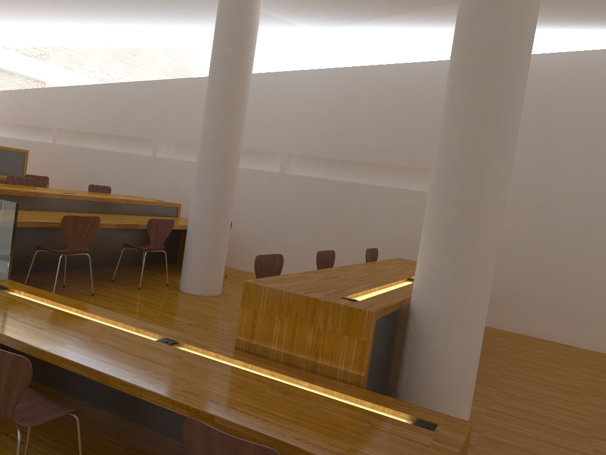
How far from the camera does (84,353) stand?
2460 millimetres

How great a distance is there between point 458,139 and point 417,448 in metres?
1.60

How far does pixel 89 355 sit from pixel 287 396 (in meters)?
0.95

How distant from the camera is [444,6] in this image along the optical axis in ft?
17.3

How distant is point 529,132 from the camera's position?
5.63 metres

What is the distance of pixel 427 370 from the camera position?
2864 mm

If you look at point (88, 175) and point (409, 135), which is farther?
point (88, 175)

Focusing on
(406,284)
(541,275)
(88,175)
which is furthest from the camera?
(88,175)

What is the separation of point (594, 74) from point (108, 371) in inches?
212

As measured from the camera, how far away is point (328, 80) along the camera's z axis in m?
6.65

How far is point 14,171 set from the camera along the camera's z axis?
783 centimetres

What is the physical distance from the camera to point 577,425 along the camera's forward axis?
315 centimetres

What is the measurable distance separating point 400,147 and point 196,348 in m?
4.16

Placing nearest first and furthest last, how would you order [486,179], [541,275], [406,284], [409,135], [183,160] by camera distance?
[486,179], [406,284], [541,275], [409,135], [183,160]

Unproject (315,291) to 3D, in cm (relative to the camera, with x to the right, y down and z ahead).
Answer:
(7, 35, 285)

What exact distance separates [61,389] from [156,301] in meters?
1.34

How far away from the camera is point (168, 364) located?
2.49m

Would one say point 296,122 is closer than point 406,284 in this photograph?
No

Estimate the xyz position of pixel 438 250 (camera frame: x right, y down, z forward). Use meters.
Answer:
(0.74, 0.12, 2.86)

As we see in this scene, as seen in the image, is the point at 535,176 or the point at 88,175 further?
the point at 88,175

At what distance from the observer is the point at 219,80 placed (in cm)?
509

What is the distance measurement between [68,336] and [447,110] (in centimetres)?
234

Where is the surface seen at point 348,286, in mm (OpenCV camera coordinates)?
(277, 360, 3212)
